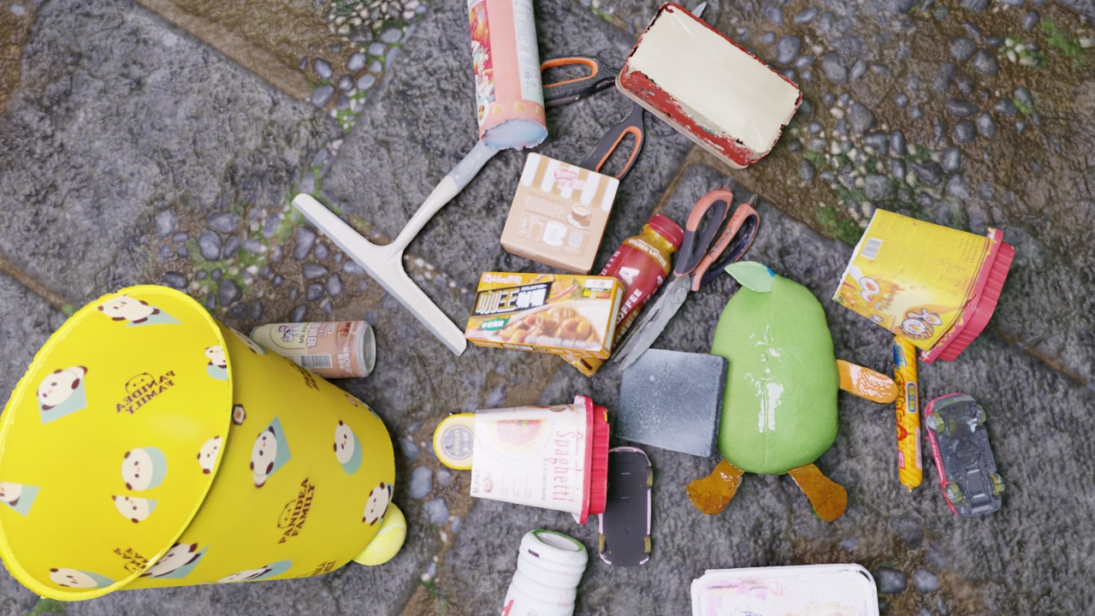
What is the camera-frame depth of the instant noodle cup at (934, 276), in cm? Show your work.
Opposite edges: (854, 249), (994, 310)
True size across the view: about 14.7 cm
Apparent size = sqrt((994 - 854)^2 + (310 - 249)^2) = 153 px
Focal length: about 780 px
Distance from the camera = focal length * true size / apparent size = 780 * 14.7 / 153 = 74.9 cm
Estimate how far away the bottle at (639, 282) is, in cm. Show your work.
Opposite edges: (672, 221), (568, 362)
True size across the view: about 17.8 cm
Apparent size = sqrt((672 - 568)^2 + (362 - 221)^2) = 175 px
Distance from the camera = focal length * true size / apparent size = 780 * 17.8 / 175 = 79.3 cm
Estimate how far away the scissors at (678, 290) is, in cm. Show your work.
Opposite edges: (722, 188), (623, 371)
True size across the view: about 20.5 cm
Apparent size = sqrt((722 - 623)^2 + (371 - 188)^2) = 208 px
Distance from the camera = focal length * true size / apparent size = 780 * 20.5 / 208 = 76.9 cm
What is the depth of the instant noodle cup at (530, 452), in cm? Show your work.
Opposite edges: (471, 459), (608, 459)
True size across the view: about 13.1 cm
Apparent size = 608 - 471 = 137 px
Distance from the camera = focal length * true size / apparent size = 780 * 13.1 / 137 = 74.6 cm
